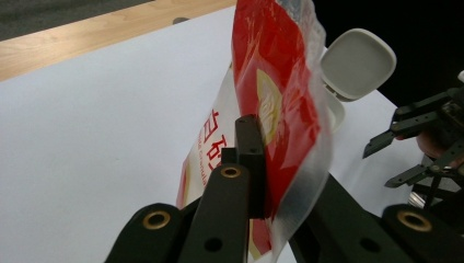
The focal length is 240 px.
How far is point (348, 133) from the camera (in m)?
0.437
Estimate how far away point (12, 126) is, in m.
0.259
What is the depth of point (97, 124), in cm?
29.1
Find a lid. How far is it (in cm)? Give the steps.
Location: (358, 63)
Endpoints: (334, 41), (378, 86)
Span in pixels = √((378 − 334)² + (86 − 41)²) = 63 px
Actual span ≈ 7.4 cm
Distance = focal length × actual span / span in pixels = 240 × 7.4 / 63 = 28.2 cm
